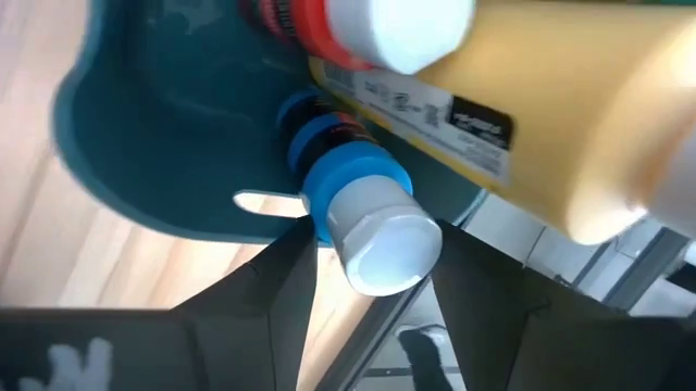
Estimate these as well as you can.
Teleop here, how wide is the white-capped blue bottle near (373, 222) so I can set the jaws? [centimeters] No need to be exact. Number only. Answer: 3
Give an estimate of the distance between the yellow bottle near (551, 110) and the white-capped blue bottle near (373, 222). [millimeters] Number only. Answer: 45
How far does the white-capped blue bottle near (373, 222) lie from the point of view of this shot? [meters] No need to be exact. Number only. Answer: 0.08
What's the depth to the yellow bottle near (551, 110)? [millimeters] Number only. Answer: 73
